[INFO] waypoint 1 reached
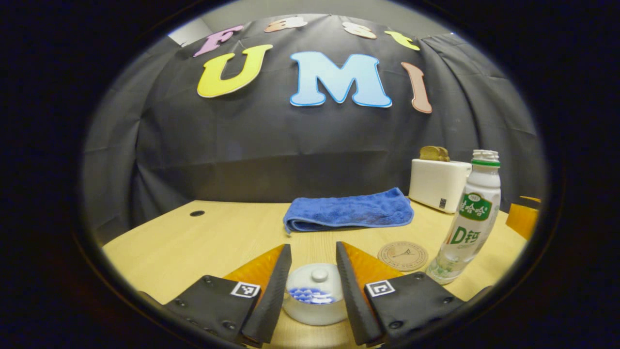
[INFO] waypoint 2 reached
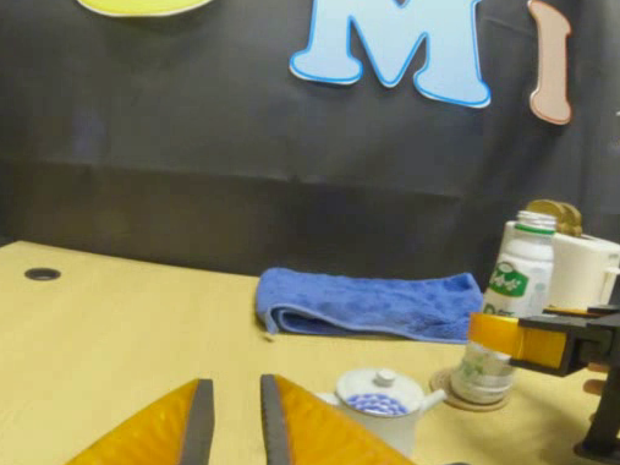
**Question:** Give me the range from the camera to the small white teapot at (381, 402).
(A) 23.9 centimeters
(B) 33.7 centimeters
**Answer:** A

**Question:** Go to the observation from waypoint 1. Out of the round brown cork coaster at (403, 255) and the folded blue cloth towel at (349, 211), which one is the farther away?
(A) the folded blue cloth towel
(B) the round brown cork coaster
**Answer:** A

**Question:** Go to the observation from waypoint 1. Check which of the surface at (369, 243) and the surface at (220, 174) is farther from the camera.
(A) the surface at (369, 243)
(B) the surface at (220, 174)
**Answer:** B

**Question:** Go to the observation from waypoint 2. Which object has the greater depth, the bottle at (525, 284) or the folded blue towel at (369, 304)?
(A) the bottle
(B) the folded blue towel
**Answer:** B

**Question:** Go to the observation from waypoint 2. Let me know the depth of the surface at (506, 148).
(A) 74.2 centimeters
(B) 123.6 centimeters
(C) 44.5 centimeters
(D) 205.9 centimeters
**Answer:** A

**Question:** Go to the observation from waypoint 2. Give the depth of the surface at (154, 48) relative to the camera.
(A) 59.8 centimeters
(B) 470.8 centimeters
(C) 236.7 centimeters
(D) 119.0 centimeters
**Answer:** A

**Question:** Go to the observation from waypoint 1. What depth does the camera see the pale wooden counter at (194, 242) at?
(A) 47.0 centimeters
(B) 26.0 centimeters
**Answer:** B

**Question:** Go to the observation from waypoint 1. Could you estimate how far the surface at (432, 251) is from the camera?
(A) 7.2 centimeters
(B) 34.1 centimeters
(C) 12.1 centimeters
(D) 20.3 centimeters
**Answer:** D

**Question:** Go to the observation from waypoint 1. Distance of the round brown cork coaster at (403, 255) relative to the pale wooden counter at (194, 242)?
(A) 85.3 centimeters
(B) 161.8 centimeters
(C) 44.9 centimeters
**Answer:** C

